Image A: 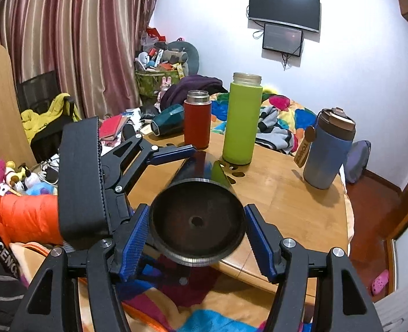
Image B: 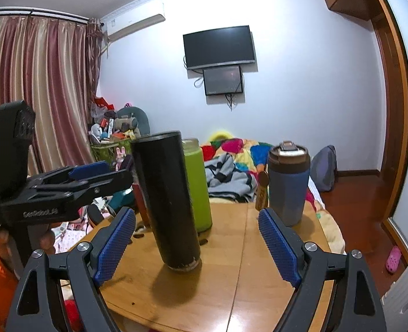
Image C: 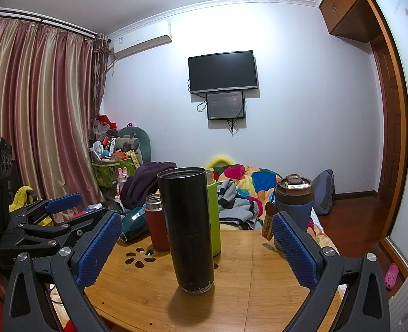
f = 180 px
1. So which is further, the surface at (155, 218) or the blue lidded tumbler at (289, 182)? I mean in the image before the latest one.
blue lidded tumbler at (289, 182)
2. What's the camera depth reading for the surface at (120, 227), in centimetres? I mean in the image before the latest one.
8.6
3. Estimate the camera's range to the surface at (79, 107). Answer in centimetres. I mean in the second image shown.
170.7
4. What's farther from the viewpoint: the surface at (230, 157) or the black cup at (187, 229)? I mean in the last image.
surface at (230, 157)
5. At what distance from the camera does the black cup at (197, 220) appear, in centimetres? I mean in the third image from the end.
10.5
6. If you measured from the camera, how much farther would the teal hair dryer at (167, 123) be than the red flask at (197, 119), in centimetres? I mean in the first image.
6.4
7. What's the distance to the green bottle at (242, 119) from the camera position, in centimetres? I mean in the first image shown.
31.7
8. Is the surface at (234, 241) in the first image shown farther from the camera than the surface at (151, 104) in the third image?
no
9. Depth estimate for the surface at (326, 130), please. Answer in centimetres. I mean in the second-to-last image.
162.9
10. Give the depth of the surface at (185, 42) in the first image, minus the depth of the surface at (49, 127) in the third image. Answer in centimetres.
46.0
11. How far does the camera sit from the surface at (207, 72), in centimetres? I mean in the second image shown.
169.6
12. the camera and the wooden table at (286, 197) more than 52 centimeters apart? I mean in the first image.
no
